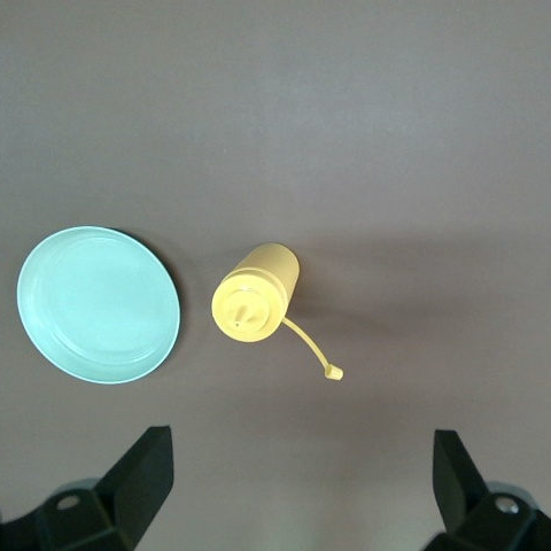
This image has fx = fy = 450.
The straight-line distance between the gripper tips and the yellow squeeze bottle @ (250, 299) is 8.8 in.
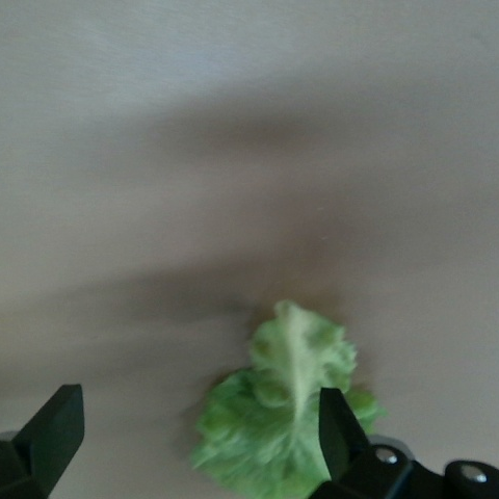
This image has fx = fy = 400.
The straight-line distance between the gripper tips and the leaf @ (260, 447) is 4.4 in.
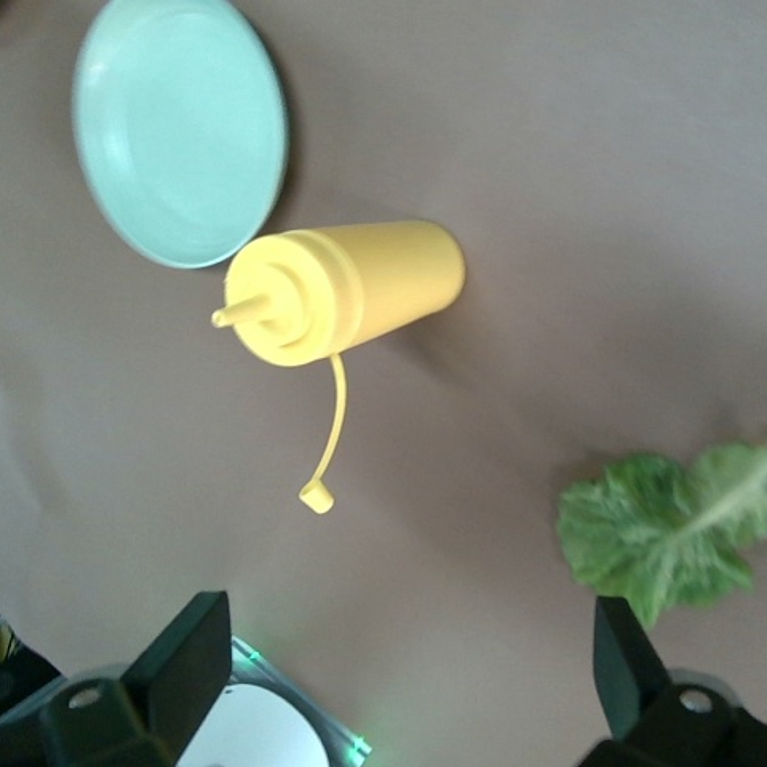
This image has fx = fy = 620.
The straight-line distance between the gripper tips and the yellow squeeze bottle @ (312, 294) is 6.4 in.
